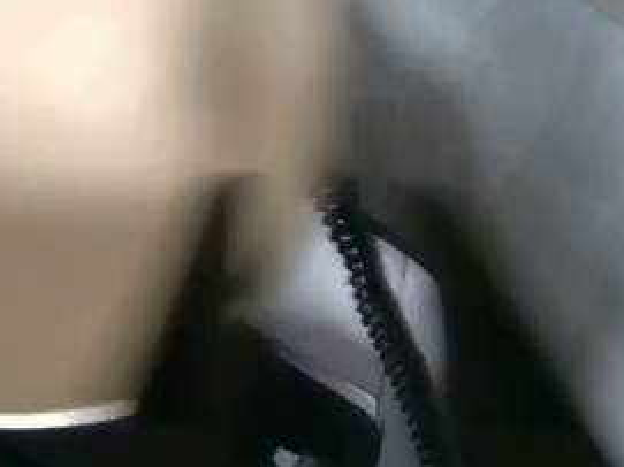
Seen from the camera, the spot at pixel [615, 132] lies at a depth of 63.2 cm.
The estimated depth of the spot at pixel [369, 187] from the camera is 70.1 cm.
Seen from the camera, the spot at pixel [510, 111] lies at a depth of 65.4 cm.
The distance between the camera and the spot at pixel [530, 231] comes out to 67.0 cm.
